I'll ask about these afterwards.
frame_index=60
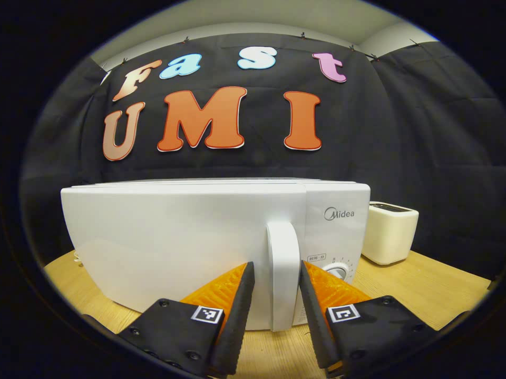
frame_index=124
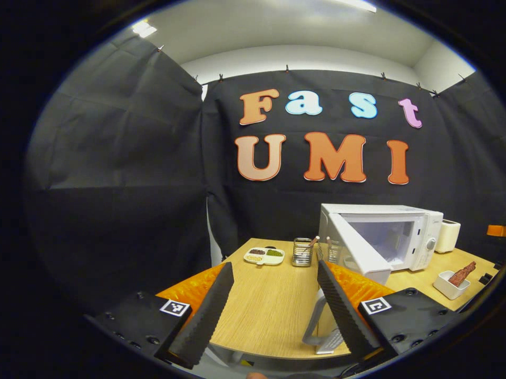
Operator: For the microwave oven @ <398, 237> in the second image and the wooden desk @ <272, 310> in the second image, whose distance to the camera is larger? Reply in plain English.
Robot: The microwave oven is further.
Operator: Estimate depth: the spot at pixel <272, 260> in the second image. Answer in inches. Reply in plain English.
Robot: About 23.4 inches.
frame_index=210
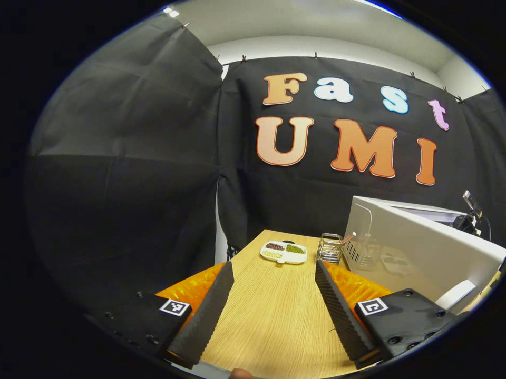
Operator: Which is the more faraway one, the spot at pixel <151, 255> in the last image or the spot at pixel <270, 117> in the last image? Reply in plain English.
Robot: The spot at pixel <270, 117> in the last image lies farther out.
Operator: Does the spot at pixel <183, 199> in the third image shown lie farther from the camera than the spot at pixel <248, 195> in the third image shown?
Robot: no
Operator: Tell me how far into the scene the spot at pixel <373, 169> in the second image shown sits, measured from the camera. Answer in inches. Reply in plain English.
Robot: The spot at pixel <373, 169> in the second image shown sits about 31.5 inches away.
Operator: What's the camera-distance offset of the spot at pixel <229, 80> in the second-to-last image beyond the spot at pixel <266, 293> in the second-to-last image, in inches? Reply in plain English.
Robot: The spot at pixel <229, 80> in the second-to-last image is farther by 29.8 inches.
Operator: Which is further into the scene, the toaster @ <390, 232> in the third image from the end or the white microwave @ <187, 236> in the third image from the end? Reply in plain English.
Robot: The toaster, by depth.
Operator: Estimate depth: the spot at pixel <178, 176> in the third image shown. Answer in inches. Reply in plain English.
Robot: 29.7 inches.
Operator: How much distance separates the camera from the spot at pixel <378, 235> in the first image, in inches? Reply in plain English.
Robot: Close to 12.1 inches.
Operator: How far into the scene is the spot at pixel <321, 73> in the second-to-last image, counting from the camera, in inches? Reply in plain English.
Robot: About 35.6 inches.
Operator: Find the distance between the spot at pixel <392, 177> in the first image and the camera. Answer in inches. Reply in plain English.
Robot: It's roughly 26.0 inches from the lens.
